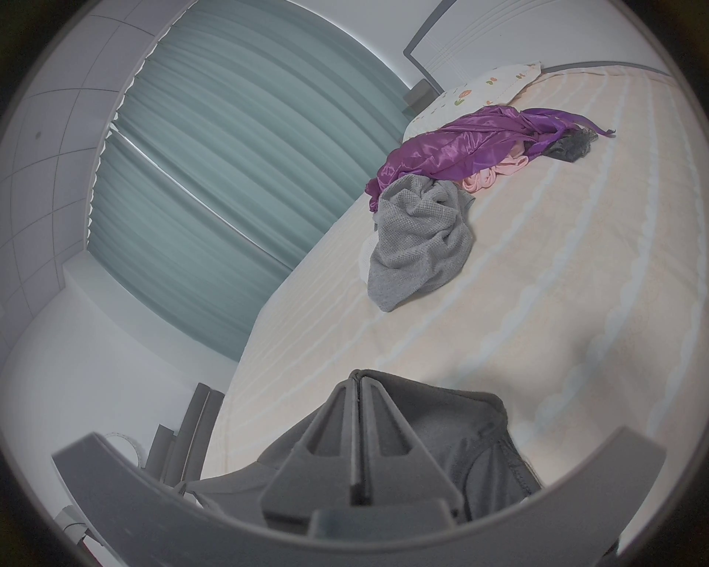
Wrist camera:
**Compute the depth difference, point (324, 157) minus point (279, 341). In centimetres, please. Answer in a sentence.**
From the viewpoint, point (324, 157) is farther than point (279, 341) by approximately 59.0 centimetres.

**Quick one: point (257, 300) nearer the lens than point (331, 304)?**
No.

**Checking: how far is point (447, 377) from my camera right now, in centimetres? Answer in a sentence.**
From the look of it, point (447, 377) is 16.2 centimetres from the camera.

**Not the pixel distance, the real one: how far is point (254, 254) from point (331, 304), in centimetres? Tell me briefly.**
As the crow flies, point (254, 254) to point (331, 304) is 130.6 centimetres.

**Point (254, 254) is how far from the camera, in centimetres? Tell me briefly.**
The depth of point (254, 254) is 147.0 centimetres.

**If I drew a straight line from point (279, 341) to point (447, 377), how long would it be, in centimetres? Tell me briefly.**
Point (279, 341) and point (447, 377) are 55.6 centimetres apart.

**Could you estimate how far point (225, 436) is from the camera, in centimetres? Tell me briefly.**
The camera sees point (225, 436) at a depth of 48.4 centimetres.

